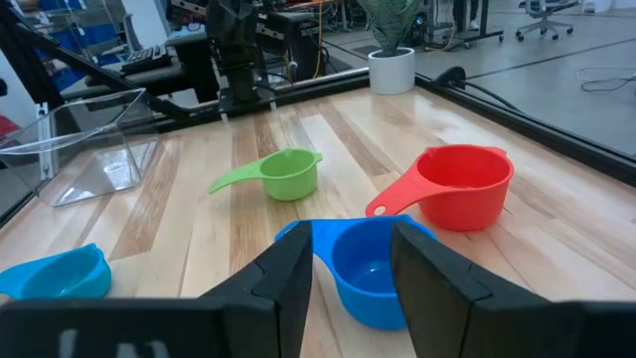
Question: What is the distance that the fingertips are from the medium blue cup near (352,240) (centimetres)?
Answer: 14.5 cm

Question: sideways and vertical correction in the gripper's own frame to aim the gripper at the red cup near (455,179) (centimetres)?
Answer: 12.3 cm right, 5.6 cm down

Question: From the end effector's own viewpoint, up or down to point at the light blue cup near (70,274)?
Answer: down

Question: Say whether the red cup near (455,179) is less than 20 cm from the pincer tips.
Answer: no

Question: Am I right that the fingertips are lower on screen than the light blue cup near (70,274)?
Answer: no

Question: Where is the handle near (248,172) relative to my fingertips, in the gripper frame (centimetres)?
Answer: 9.7 cm left, 6.6 cm down, 25.6 cm forward

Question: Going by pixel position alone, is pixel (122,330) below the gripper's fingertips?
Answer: yes

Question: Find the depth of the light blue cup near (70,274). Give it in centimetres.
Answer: 30.0 cm

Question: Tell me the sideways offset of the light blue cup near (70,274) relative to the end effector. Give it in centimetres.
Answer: 25.1 cm left

